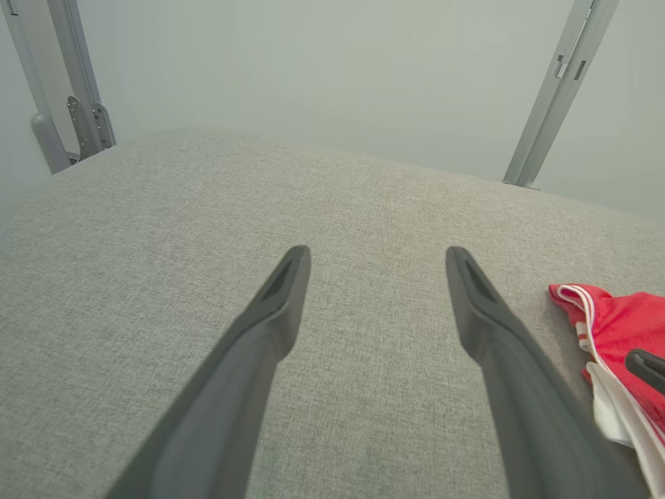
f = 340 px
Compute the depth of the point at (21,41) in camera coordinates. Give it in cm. 65.5 cm
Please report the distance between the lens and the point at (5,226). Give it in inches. 11.2 in
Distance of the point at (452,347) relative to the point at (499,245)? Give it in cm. 12.7 cm
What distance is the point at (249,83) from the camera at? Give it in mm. 734 mm
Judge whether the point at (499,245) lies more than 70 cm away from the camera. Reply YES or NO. NO
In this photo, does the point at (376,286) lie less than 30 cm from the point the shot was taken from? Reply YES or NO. YES
